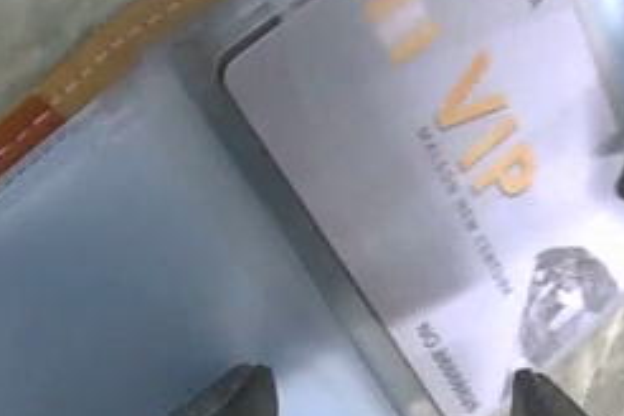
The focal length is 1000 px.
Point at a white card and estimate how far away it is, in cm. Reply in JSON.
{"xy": [427, 102], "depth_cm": 15.7}
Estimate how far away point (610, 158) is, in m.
0.18
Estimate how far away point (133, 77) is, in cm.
13.5
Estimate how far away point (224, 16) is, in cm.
13.8
